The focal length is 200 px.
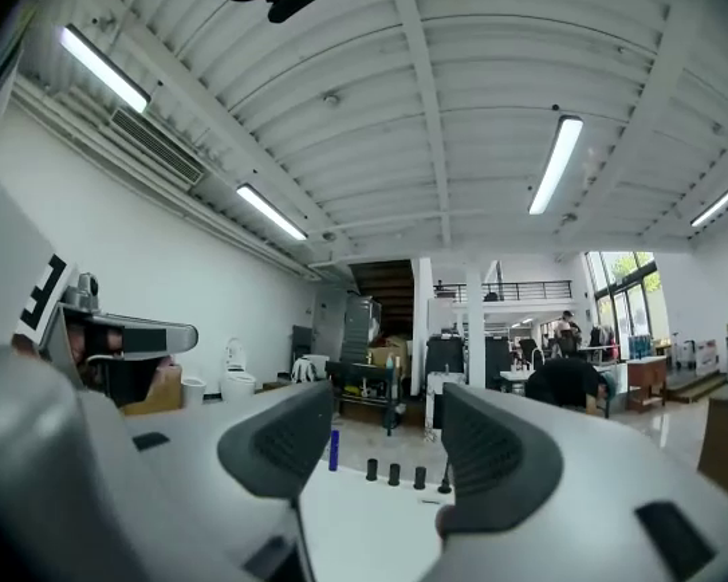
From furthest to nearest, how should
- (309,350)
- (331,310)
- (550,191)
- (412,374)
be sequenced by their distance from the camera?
(331,310) → (309,350) → (412,374) → (550,191)

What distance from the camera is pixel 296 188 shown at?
7.533 feet

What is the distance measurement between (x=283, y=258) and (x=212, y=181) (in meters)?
1.749

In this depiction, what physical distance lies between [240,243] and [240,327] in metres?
1.407

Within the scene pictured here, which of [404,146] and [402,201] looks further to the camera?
[402,201]

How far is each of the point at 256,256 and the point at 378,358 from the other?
2827 mm

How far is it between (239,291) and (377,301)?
276.5 centimetres

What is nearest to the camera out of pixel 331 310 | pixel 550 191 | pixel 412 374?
pixel 550 191

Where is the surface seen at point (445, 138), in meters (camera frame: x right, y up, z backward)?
(0.711, 1.389, -1.471)

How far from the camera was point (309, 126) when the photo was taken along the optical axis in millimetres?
1516

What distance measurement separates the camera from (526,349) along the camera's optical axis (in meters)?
2.644

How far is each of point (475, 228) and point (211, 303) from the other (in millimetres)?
4209

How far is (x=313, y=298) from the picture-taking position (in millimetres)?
5107

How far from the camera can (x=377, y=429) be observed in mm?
2391

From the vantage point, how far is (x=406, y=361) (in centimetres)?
313.8

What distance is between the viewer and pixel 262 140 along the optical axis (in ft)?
5.420

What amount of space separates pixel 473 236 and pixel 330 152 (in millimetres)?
2469

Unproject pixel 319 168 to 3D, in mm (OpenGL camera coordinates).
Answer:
(-513, 1346, -2020)

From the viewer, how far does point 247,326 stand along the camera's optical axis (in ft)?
11.005

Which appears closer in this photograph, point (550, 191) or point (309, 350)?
point (550, 191)

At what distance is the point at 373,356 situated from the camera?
10.019ft

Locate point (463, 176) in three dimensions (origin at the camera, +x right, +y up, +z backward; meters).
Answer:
(1.055, 1.255, -1.849)

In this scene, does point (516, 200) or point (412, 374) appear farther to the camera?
point (412, 374)
